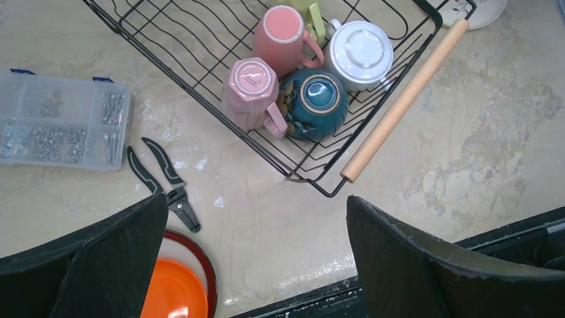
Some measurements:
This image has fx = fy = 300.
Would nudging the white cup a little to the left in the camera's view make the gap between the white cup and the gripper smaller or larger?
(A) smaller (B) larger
A

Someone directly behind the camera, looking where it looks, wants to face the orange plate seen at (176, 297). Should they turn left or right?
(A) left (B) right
A

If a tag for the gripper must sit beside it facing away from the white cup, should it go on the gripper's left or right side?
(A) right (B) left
B

